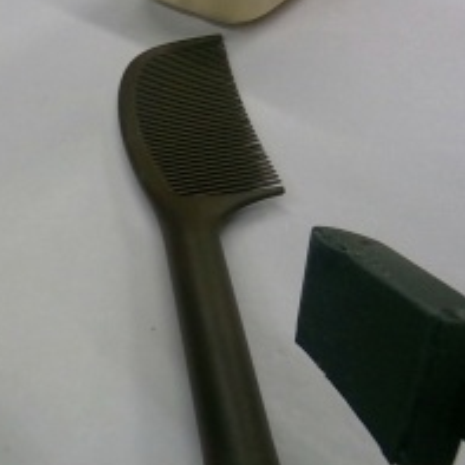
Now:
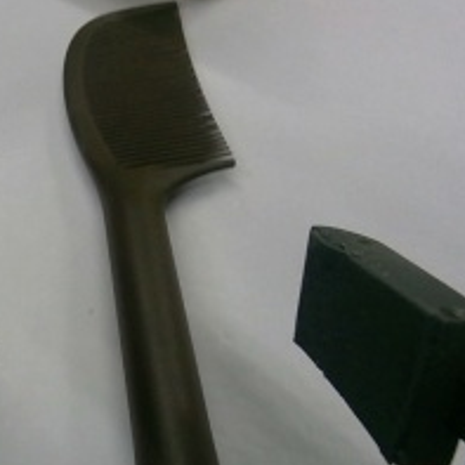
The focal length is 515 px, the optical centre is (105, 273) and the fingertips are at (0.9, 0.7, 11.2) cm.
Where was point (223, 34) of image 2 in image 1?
[267, 65]
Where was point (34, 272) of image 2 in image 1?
[99, 292]
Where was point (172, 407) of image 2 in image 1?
[237, 417]
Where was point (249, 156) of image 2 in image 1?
[297, 184]
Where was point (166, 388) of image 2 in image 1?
[231, 400]
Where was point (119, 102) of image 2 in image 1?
[172, 132]
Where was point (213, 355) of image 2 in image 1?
[270, 369]
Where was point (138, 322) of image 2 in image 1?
[202, 339]
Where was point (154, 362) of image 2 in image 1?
[219, 376]
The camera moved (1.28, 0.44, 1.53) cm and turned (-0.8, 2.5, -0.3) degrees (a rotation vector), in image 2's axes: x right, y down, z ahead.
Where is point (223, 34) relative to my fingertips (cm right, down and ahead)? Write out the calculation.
Match in image 1: (267, 65)
Lens distortion: small
Corrected for the turn = (267, 65) rotated by (0.8, -2.5, 0.3) degrees = (245, 60)
Parallax in y = 60 - 34 = 26 px
Pixels from centre = 60 - 273 = -213 px
Depth = (focal length * move down - pixels from centre * move ahead) / parallax = (515 * 0.44 - (-213) * 1.53) / 26 = (226.6 - (-325.89)) / 26 = 552.49 / 26 = 21.2 cm
Right of the camera = (x - centre x) * depth / focal length = (223 - 105) * 21.2 / 515 = 4.9 cm
Down from the camera = (y - centre y) * depth / focal length = (34 - 273) * 21.2 / 515 = -9.8 cm
From the fingertips = (right, down, depth) - fingertips = (4.9, -9.8, 21.2) - (0.9, 0.7, 11.2) = (4.0, -10.5, 10.0) cm
Would the fingertips close on that exact spot? no
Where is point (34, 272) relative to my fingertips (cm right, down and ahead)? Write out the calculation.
Match in image 1: (99, 292)
Lens distortion: small
Corrected for the turn = (99, 292) rotated by (0.8, -2.5, 0.3) degrees = (76, 285)
Parallax in x = 76 - 34 = 42 px
Pixels from centre = 76 - 105 = -29 px
Depth = (focal length * move right - pixels from centre * move ahead) / parallax = (515 * 1.28 - (-29) * 1.53) / 42 = (659.2 - (-44.37)) / 42 = 703.57 / 42 = 16.8 cm
Right of the camera = (x - centre x) * depth / focal length = (34 - 105) * 16.8 / 515 = -2.3 cm
Down from the camera = (y - centre y) * depth / focal length = (272 - 273) * 16.8 / 515 = 0.0 cm
From the fingertips = (right, down, depth) - fingertips = (-2.3, 0.0, 16.8) - (0.9, 0.7, 11.2) = (-3.2, -0.7, 5.6) cm
Would the fingertips close on that exact spot? no
